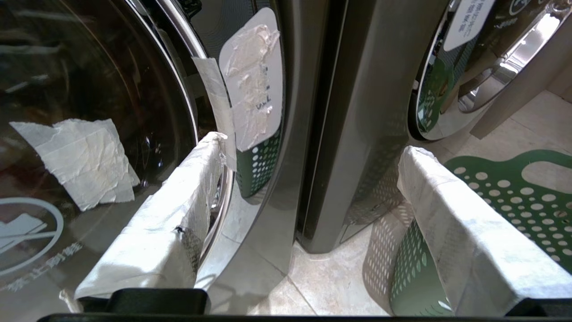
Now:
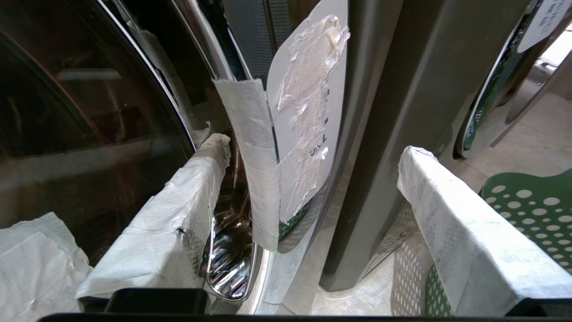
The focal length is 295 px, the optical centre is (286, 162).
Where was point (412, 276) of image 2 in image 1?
[385, 247]
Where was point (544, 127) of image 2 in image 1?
[534, 124]
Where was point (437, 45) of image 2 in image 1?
[374, 43]
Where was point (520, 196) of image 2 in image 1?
[478, 178]
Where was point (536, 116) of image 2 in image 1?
[528, 113]
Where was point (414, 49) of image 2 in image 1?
[357, 45]
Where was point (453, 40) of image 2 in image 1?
[387, 40]
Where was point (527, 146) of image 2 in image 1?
[514, 141]
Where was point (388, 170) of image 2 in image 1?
[348, 140]
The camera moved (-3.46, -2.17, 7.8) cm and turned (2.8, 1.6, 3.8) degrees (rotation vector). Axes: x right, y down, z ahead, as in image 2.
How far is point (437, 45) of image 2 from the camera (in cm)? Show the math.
In image 1: (374, 43)
Lens distortion: small
With the camera's turn undone = (374, 43) rotated by (-2.8, -1.6, -3.8) degrees = (356, 55)
Parallax in x = 356 − 437 = -81 px
Pixels from centre = 356 − 286 = 70 px
Depth = (focal length × move right − pixels from centre × move ahead) ÷ parallax = (295 × (-3.46) − 70 × 7.8) ÷ (-81) = (-1020.7 − 546) ÷ (-81) = -1566.7 ÷ (-81) = 19.3 cm
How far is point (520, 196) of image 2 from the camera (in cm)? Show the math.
In image 1: (478, 178)
Lens distortion: small
With the camera's turn undone = (478, 178) rotated by (-2.8, -1.6, -3.8) degrees = (468, 180)
Parallax in x = 468 − 520 = -52 px
Pixels from centre = 468 − 286 = 182 px
Depth = (focal length × move right − pixels from centre × move ahead) ÷ parallax = (295 × (-3.46) − 182 × 7.8) ÷ (-52) = (-1020.7 − 1419.6) ÷ (-52) = -2440.3 ÷ (-52) = 46.9 cm
